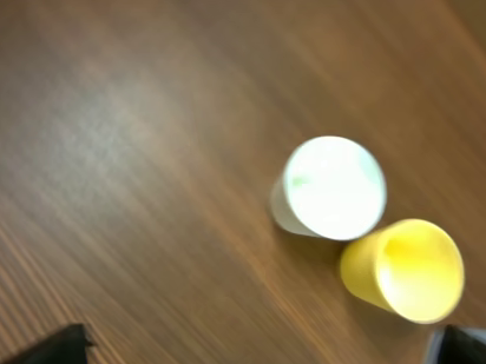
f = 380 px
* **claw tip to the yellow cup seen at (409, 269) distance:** 27.5 cm
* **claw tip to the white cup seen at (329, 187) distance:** 22.3 cm
